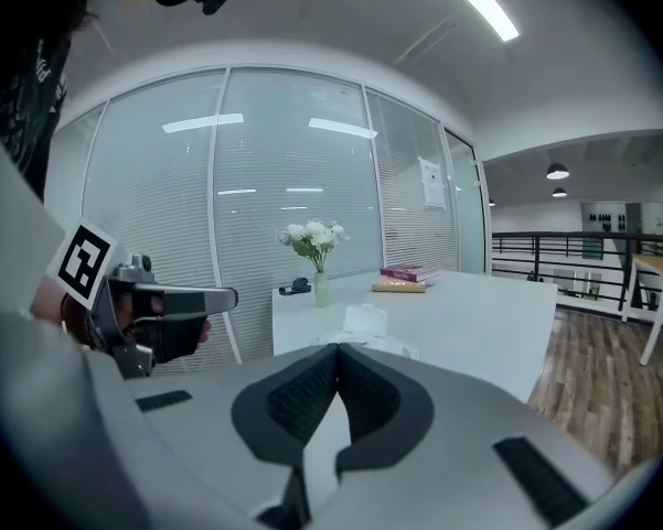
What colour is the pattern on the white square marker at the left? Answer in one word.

Black

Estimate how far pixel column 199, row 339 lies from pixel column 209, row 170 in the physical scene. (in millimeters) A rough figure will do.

1048

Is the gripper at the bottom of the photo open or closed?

The gripper is closed, with the tips of its jaws touching.

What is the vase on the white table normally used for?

It is normally used for holding flowers.

